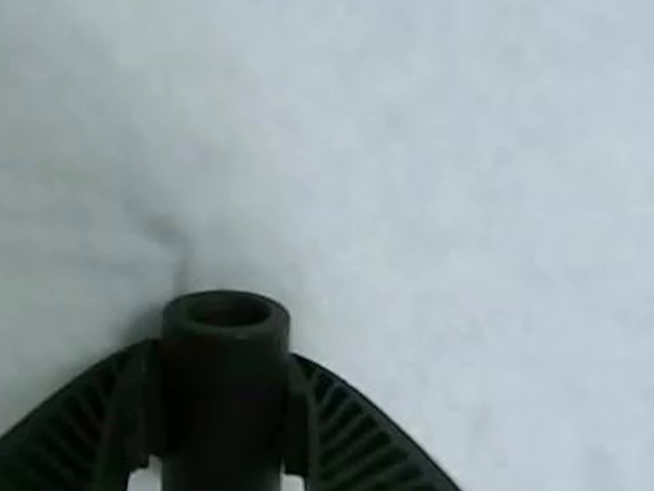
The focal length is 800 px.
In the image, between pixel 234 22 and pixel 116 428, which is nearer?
pixel 116 428

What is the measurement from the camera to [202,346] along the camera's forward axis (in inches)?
4.81

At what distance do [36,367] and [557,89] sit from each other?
114mm

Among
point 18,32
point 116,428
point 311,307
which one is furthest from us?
point 311,307

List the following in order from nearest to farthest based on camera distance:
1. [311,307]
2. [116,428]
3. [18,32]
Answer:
[116,428], [18,32], [311,307]

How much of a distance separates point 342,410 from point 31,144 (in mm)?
75

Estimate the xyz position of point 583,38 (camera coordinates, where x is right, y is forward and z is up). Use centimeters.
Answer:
(4.9, 16.0, 4.0)

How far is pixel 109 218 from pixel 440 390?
0.077 m

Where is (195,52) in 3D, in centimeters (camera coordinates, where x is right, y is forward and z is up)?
(-2.4, 14.6, 3.6)

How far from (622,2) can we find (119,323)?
114 mm

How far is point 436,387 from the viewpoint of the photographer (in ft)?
0.556

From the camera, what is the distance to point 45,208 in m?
0.146

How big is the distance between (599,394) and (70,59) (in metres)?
0.128

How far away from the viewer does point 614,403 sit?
177 millimetres

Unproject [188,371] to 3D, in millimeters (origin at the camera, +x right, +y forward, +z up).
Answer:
(-22, 125, -20)

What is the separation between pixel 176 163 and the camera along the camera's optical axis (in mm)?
147

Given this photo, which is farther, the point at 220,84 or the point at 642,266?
the point at 642,266

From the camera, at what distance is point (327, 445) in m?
0.110

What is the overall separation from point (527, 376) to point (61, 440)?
10.3 cm

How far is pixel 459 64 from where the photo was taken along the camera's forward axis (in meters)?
0.156

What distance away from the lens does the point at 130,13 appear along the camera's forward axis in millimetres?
142

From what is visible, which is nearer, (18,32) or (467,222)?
(18,32)

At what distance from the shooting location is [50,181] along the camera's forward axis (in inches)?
5.70
